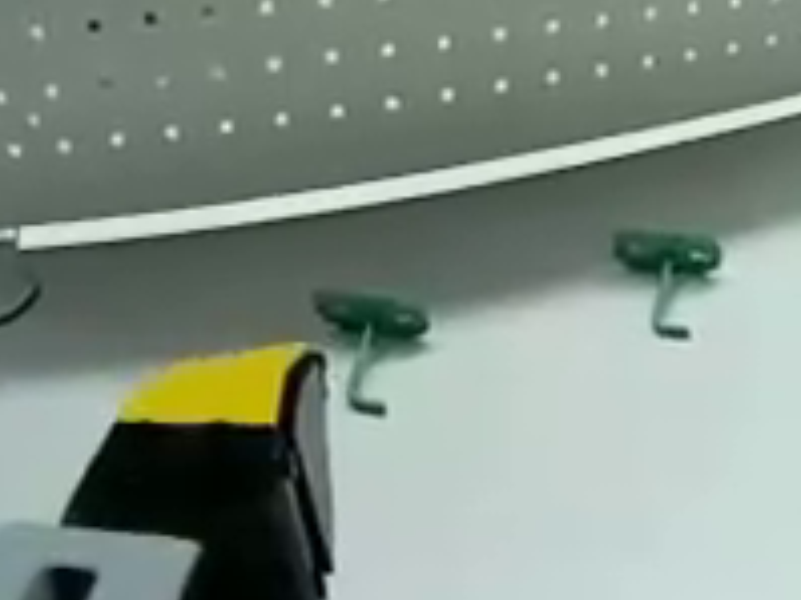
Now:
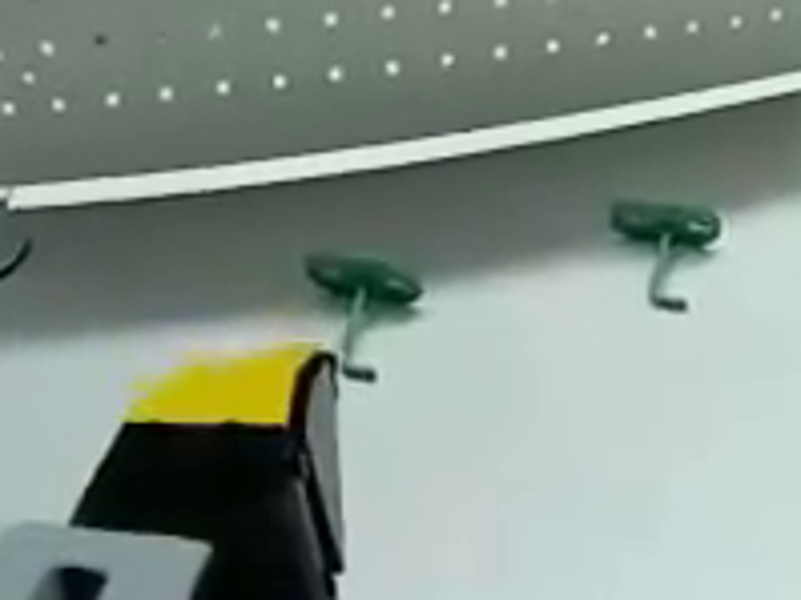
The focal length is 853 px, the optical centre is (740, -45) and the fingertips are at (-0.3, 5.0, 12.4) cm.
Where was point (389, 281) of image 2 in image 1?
[397, 316]
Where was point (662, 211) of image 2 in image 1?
[663, 240]
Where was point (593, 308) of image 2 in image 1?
[597, 338]
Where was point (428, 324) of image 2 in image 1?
[435, 357]
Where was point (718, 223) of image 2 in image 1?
[719, 250]
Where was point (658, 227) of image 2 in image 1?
[660, 256]
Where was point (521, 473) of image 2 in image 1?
[527, 502]
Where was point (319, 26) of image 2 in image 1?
[321, 63]
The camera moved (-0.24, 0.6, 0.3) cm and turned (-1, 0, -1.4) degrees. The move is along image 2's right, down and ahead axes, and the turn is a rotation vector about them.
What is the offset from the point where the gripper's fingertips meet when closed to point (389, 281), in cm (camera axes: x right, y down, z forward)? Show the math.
In image 1: (397, 316)
Lens distortion: too large to triangulate
Depth ≈ 27.1 cm
Right of the camera ≈ -12.5 cm
Down from the camera ≈ 11.7 cm
From the fingertips = (right, down, depth) - fingertips = (-12.5, 11.7, 27.1) - (-0.3, 5.0, 12.4) = (-12.2, 6.7, 14.7) cm
Between the fingers? no
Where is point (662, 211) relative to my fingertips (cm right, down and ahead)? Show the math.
In image 1: (663, 240)
Lens distortion: too large to triangulate
Depth ≈ 33.3 cm
Right of the camera ≈ -3.2 cm
Down from the camera ≈ 10.3 cm
From the fingertips = (right, down, depth) - fingertips = (-3.2, 10.3, 33.3) - (-0.3, 5.0, 12.4) = (-2.9, 5.3, 20.9) cm
Between the fingers? no
